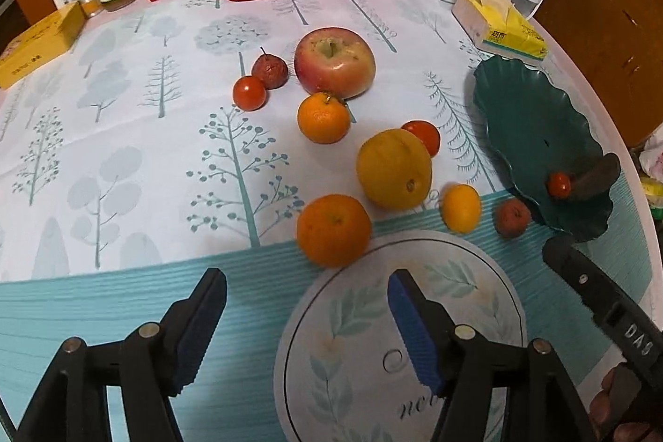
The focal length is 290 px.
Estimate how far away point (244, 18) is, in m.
0.296
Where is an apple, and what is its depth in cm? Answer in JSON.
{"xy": [334, 62], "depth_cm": 19.9}
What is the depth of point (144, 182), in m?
0.206
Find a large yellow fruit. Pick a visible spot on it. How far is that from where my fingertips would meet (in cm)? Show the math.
Where the fingertips would meet: at (303, 275), depth ≈ 13.1 cm
Large yellow fruit: at (394, 168), depth ≈ 16.9 cm
Ahead = object depth - fingertip depth = 16.9 - 13.1 = 3.8 cm
Right of the fingertips ≈ 5.5 cm
Down from the fingertips ≈ -5.4 cm
Straight-line distance = √(ahead² + right² + down²) = √(3.8² + 5.5² + (-5.4)²) = 8.6 cm
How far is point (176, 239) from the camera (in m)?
0.190
